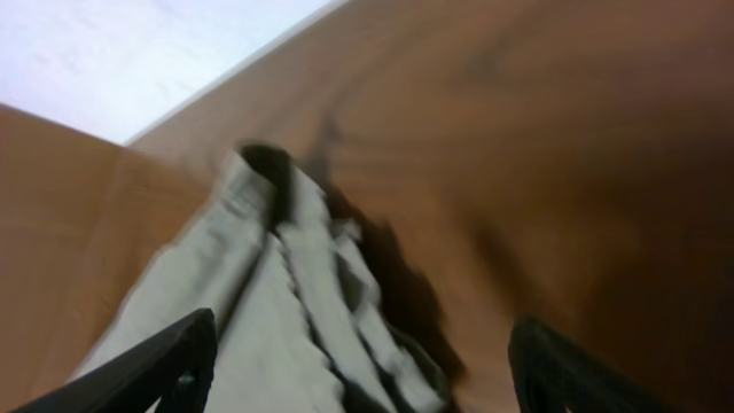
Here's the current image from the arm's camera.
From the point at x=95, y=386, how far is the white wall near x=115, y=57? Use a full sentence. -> The vector from the point at x=95, y=386 to the white wall near x=115, y=57 has a length of 50.6 cm.
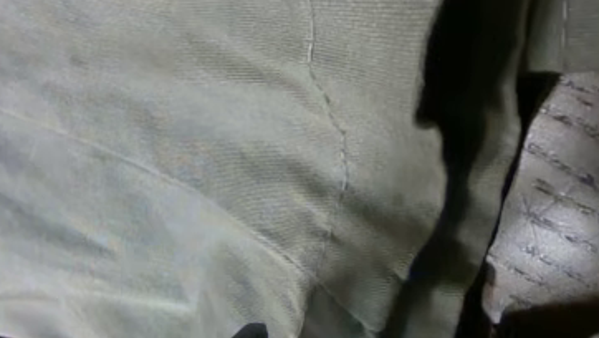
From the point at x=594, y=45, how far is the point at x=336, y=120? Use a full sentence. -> The vector from the point at x=594, y=45 to the point at x=336, y=120 has a length of 4.3 cm.
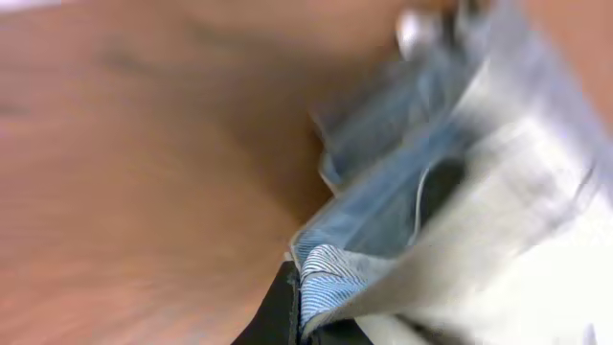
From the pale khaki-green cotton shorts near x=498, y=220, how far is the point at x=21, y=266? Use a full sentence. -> The vector from the pale khaki-green cotton shorts near x=498, y=220 to the point at x=21, y=266 has a length of 38.9 cm.
